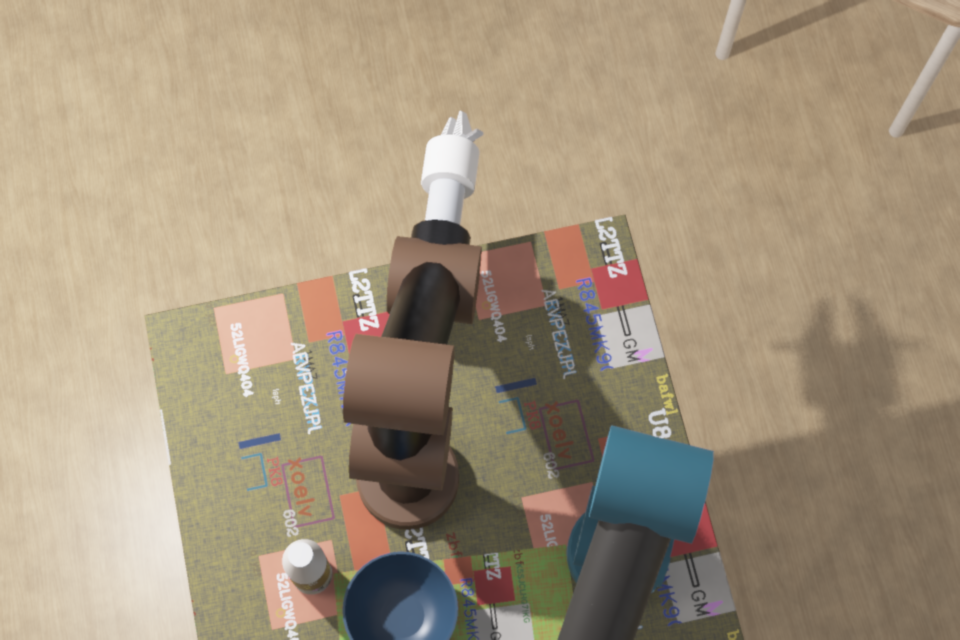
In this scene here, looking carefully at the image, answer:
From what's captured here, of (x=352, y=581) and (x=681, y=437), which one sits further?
(x=681, y=437)

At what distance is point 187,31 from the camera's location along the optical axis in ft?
10.31

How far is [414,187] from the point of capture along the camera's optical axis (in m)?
3.03

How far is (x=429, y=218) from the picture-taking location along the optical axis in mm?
2048

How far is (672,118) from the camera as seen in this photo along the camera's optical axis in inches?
121.20

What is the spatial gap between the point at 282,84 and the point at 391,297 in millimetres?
1236

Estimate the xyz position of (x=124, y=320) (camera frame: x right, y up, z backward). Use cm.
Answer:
(-67.9, -0.1, -293.6)

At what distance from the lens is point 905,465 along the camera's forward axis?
2.85 m

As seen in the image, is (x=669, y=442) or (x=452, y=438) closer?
(x=669, y=442)

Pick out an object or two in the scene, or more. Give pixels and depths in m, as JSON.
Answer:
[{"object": "bottle", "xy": [307, 566], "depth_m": 1.894}]

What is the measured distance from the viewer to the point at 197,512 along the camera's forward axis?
2.04 metres

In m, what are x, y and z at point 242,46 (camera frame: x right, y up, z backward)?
(-0.483, 0.557, -3.130)

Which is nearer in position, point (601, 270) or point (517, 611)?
point (517, 611)

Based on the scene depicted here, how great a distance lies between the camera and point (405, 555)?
196.8 centimetres

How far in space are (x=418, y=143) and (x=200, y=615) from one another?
51.65 inches

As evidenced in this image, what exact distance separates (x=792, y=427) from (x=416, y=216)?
32.51 inches

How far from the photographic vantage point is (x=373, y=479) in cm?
185.2

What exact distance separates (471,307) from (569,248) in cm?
24.8
